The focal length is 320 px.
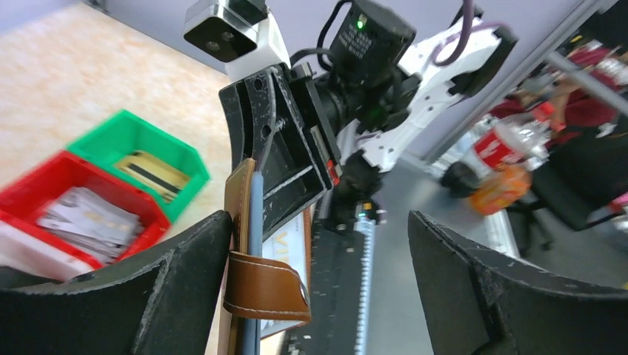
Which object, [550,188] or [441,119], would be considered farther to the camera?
[550,188]

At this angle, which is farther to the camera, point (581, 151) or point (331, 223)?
point (581, 151)

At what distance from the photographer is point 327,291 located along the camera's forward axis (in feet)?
1.920

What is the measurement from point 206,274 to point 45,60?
0.768 meters

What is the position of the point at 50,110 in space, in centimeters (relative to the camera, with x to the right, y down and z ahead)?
(-48.3, -12.1, 56.9)

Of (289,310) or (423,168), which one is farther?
(423,168)

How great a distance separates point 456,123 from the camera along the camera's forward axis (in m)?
0.902

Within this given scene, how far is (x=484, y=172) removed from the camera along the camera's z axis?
0.913 metres

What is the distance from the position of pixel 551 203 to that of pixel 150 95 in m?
2.431

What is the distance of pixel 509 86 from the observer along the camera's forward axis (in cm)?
79.4

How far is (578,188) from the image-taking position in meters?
2.367

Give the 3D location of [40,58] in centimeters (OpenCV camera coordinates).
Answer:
(-55.3, -23.6, 62.7)

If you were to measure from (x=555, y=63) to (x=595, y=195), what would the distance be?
202.6 cm

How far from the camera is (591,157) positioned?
2.330m

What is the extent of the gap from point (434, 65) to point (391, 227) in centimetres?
45.1

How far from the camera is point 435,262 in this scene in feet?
0.356

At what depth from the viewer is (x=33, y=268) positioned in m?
0.414

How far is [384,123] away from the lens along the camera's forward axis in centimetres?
34.1

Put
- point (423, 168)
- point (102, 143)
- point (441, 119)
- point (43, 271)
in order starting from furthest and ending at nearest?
point (423, 168) > point (441, 119) > point (102, 143) > point (43, 271)

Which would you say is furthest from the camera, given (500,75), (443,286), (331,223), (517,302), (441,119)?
(441,119)

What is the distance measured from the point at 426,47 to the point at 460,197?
0.666 metres

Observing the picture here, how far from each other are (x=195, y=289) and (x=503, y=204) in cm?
97.7

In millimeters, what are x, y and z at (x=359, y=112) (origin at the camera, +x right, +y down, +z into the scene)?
(42, -68, 331)
